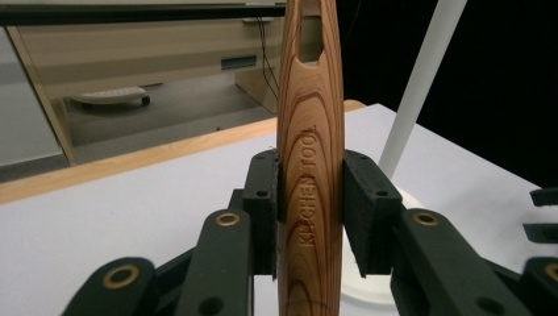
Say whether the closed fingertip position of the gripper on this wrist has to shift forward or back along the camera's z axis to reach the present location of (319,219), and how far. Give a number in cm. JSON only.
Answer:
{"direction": "back", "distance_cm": 2.1}

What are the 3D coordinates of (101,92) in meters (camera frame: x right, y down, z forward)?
(-1.108, -0.409, 1.773)

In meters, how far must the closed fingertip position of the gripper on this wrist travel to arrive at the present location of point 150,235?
0.291

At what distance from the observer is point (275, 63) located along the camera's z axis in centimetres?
174.9

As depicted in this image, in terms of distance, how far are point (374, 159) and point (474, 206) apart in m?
0.164

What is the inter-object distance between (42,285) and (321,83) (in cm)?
34.6

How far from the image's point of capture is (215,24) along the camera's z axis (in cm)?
143.7

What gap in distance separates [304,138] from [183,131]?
1.747 meters

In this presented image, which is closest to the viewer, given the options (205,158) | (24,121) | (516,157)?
(205,158)

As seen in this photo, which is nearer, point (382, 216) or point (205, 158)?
point (382, 216)

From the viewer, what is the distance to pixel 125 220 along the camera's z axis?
354 millimetres

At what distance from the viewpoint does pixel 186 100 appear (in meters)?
2.041

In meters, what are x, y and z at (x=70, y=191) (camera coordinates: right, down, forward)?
(-0.284, 0.045, 0.385)

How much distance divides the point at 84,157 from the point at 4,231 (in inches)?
52.14

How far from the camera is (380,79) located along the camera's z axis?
1.299 meters

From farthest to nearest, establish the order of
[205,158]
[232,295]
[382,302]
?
[205,158]
[382,302]
[232,295]

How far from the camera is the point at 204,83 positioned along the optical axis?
2.299m

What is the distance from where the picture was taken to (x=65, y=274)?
291 millimetres

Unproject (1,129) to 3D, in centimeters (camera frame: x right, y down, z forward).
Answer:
(-115.4, -11.9, 118.2)

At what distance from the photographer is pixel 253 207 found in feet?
0.246

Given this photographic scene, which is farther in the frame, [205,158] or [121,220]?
[205,158]

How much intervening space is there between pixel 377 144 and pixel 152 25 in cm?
121.9

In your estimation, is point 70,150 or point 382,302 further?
point 70,150

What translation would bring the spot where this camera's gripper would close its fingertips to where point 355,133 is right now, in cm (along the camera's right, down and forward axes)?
(14.5, -5.7, 46.2)

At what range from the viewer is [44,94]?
1.204 meters

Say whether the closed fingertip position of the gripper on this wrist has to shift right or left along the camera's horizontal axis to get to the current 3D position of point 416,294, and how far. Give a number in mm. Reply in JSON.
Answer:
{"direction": "right", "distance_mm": 23}

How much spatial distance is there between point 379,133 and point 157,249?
457 millimetres
